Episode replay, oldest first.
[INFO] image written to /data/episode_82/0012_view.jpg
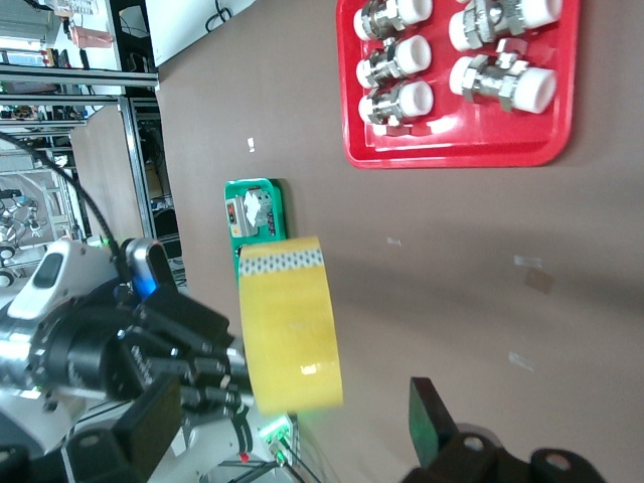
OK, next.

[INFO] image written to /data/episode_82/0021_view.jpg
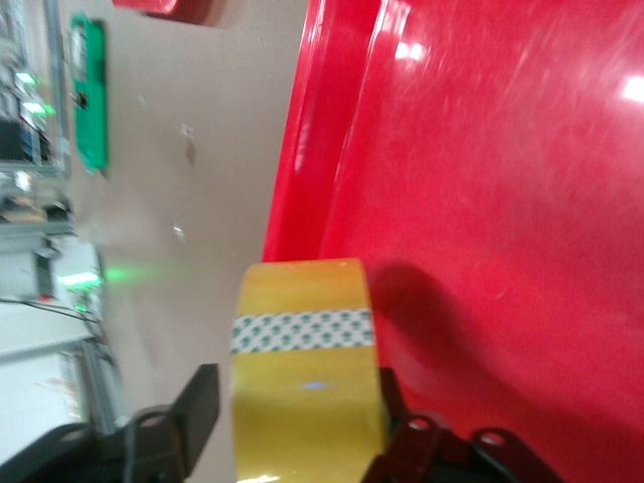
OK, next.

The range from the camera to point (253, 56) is 311 millimeters.
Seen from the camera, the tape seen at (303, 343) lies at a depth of 132 millimeters.
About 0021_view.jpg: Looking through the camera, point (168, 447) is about 102 millimeters away.
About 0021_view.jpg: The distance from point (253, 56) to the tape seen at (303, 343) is 262 millimeters.
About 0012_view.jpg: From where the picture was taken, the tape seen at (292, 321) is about 216 millimeters away.
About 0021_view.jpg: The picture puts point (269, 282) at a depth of 156 millimeters.
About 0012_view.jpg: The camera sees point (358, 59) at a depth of 599 millimeters.
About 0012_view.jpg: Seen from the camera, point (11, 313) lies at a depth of 315 millimeters.
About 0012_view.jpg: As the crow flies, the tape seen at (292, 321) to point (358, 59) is 509 millimeters.
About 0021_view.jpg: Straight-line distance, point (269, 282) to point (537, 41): 136 millimeters.
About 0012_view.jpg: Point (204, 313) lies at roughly 309 millimeters from the camera.
